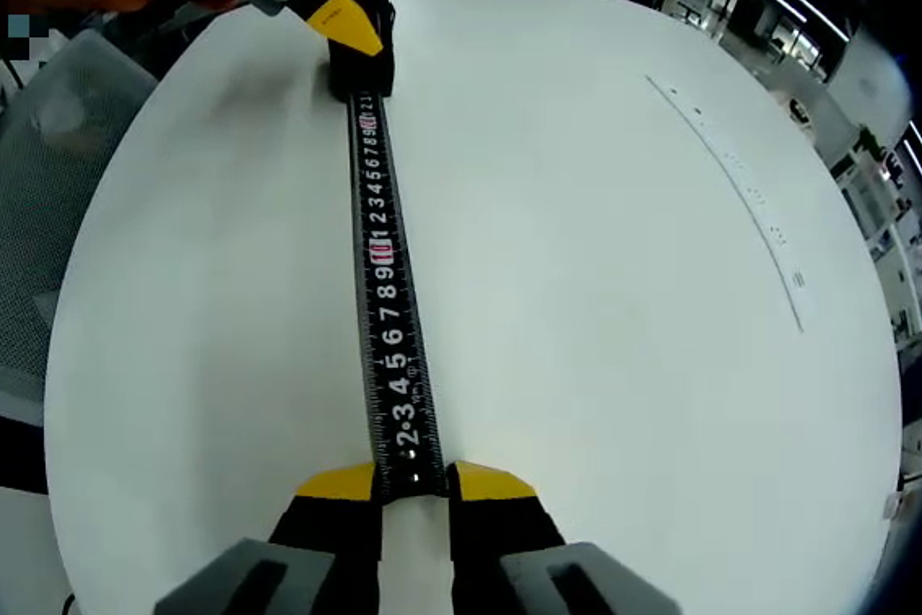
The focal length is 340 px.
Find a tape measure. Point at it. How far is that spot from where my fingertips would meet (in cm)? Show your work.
Where the fingertips would meet: at (431, 460), depth ≈ 12.5 cm
Tape measure: at (402, 417), depth ≈ 11.8 cm
Forward = object depth − fingertip depth = 11.8 − 12.5 = -0.7 cm
Right of the fingertips ≈ -1.1 cm
Down from the fingertips ≈ -2.1 cm
Distance = √(forward² + right² + down²) = √((-0.7)² + (-1.1)² + (-2.1)²) = 2.5 cm
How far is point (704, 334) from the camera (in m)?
0.15
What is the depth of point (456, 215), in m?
0.17
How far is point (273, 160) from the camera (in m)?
0.19
